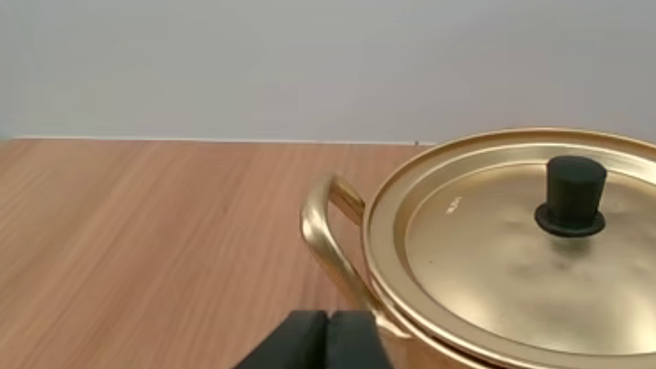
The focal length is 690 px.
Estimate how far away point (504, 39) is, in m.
0.466
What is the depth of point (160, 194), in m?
0.447
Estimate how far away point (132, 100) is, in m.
0.501
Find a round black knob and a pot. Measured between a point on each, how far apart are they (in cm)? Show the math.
Round black knob: at (577, 178), depth: about 26.4 cm
Pot: at (564, 284), depth: about 24.8 cm
Offset in the image plane: about 3.9 cm
Depth offset = 26.4 - 24.8 = 1.6 cm
Total distance = sqrt(offset in the image plane^2 + depth offset^2) = sqrt(3.9^2 + 1.6^2) = 4.2 cm
